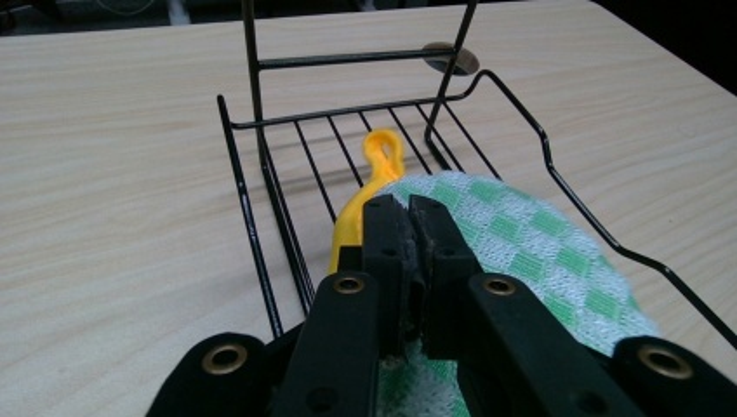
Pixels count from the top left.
Which is nearer to us in this shot, the rack at 275,205 or point 421,122? The rack at 275,205.
